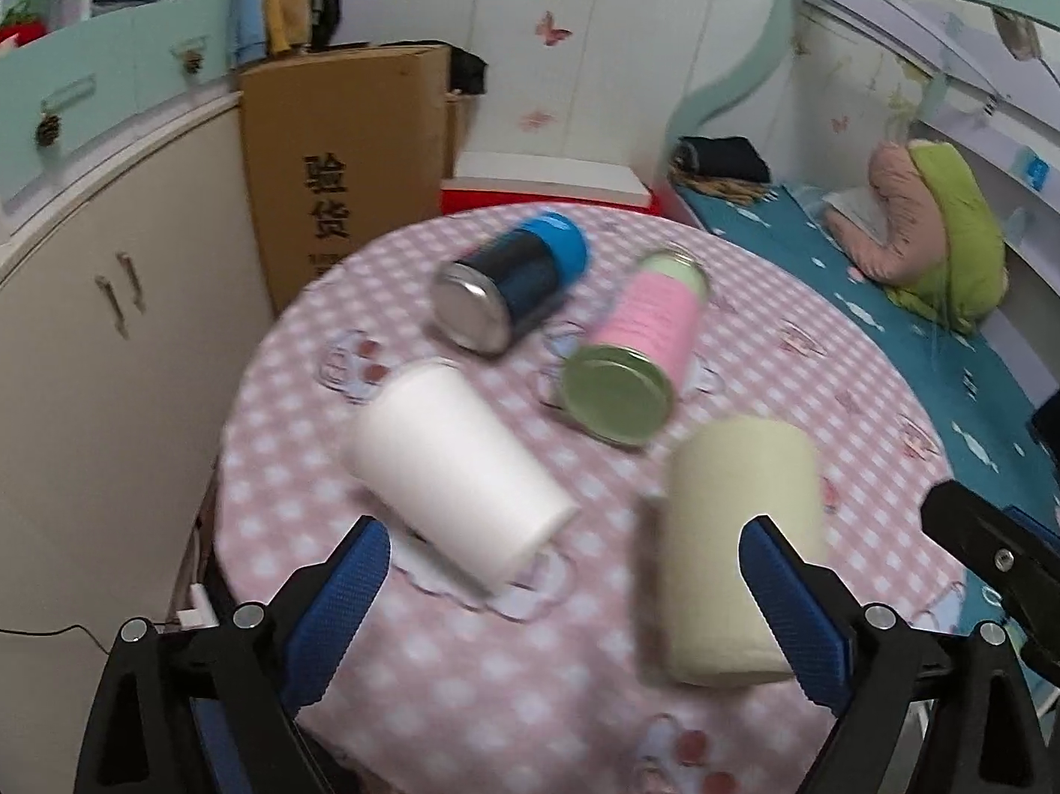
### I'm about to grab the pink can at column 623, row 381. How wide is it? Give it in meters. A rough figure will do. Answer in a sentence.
Measured across, the pink can at column 623, row 381 comes to 0.05 meters.

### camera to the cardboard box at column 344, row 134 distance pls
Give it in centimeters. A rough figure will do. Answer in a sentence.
From where the picture was taken, the cardboard box at column 344, row 134 is about 78 centimeters away.

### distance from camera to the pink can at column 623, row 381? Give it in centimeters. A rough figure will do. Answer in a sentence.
The distance from the camera to the pink can at column 623, row 381 is 23 centimeters.

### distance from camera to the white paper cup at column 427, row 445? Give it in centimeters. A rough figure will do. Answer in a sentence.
Relative to the camera, the white paper cup at column 427, row 445 sits at a depth of 17 centimeters.

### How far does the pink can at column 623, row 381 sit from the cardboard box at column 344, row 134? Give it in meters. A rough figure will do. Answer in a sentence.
From the cardboard box at column 344, row 134 to the pink can at column 623, row 381 it is 0.92 meters.

